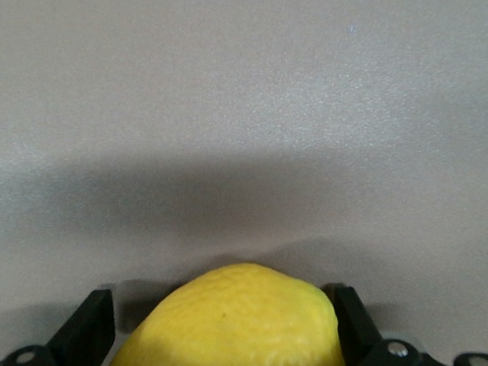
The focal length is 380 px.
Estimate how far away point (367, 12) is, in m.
0.147
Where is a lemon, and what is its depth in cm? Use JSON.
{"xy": [245, 327], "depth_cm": 11.4}
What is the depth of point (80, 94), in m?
0.152
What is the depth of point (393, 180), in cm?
14.8
